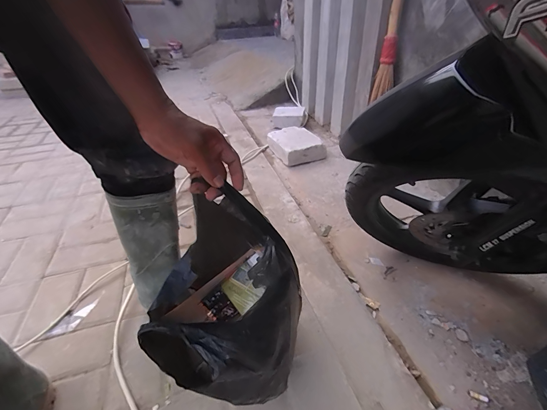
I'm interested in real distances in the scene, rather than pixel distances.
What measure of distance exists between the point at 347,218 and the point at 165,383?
66.4cm

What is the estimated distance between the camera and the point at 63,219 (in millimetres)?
971

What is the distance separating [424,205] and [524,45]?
437 mm

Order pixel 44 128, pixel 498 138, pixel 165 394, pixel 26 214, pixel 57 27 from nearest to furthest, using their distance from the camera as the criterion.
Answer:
1. pixel 498 138
2. pixel 57 27
3. pixel 165 394
4. pixel 26 214
5. pixel 44 128

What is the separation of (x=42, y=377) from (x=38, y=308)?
0.844 ft

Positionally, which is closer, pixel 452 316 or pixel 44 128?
pixel 452 316

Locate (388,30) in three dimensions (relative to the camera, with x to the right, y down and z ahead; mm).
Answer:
(396, -599, 1019)

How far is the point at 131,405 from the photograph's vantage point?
0.524 m

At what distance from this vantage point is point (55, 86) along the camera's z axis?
395 millimetres

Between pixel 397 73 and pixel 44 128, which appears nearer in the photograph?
pixel 397 73

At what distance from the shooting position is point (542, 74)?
0.225 meters

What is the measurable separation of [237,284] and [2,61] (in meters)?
2.616

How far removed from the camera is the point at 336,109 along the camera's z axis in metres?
1.425

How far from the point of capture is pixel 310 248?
85.9 centimetres

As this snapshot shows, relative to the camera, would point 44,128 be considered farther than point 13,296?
Yes

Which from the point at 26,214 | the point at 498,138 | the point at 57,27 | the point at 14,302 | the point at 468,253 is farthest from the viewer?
the point at 26,214

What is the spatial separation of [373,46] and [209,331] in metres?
1.124

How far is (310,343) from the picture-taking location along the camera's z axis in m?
0.622

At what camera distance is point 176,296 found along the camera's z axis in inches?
16.55

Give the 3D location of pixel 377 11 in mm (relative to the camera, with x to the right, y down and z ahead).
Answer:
(359, -667, 1024)

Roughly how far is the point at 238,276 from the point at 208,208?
135 millimetres

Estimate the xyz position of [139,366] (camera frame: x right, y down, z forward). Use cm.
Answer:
(-26.2, 31.5, 58.1)

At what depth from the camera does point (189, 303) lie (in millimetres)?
445
